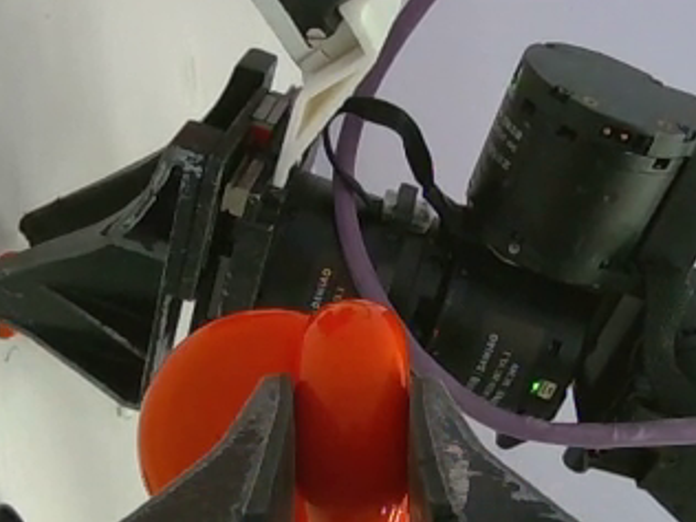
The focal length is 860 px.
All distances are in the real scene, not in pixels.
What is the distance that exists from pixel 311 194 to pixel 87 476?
0.177 meters

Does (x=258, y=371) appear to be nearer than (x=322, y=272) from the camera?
Yes

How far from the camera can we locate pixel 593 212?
9.62 inches

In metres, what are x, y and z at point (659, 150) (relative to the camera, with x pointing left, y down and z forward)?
(-0.085, -0.030, 0.233)

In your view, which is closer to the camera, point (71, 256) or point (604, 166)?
point (604, 166)

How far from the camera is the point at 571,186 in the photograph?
241 millimetres

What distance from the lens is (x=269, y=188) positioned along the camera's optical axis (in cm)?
24.9

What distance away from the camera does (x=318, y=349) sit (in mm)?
146

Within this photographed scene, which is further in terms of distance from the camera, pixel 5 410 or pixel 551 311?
pixel 5 410

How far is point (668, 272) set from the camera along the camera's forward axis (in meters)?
0.261

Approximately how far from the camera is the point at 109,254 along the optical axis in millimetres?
269

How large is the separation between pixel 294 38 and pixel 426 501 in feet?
0.559

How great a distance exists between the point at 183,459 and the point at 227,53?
50.7 centimetres

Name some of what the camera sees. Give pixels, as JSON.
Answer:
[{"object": "open orange-red charging case", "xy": [311, 419]}]

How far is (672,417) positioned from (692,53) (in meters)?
0.639

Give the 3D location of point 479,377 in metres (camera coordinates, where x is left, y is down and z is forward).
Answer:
(-0.042, 0.038, 0.276)

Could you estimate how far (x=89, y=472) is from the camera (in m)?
0.369

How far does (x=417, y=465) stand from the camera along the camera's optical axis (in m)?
0.101
